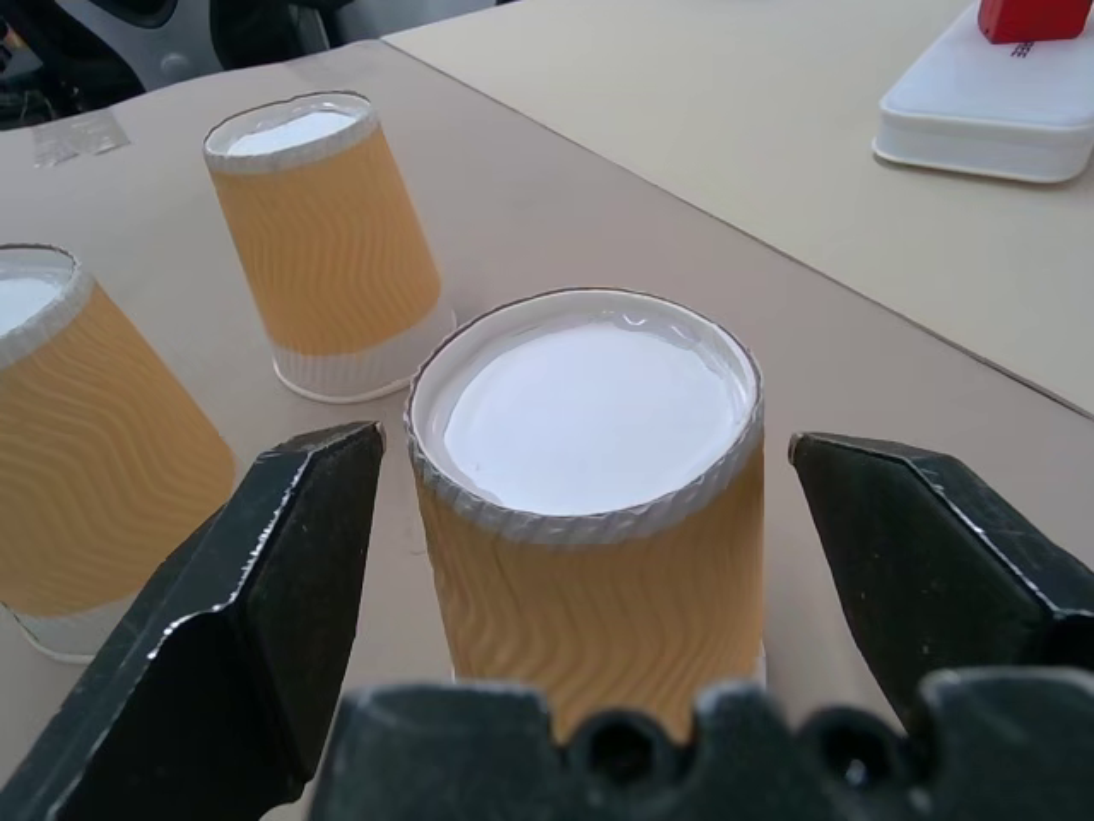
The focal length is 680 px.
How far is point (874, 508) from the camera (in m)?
0.082
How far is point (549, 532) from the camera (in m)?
0.081
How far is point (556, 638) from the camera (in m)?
0.093
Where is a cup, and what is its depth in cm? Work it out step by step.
Pixel: (587, 423)
Endpoints: (421, 513), (761, 513)
Size in pixels = 761 - 421 = 340 px
Physical size ≈ 4.8 cm
Distance from the camera = focal length * physical size / size in pixels = 680 * 4.8 / 340 = 9.6 cm
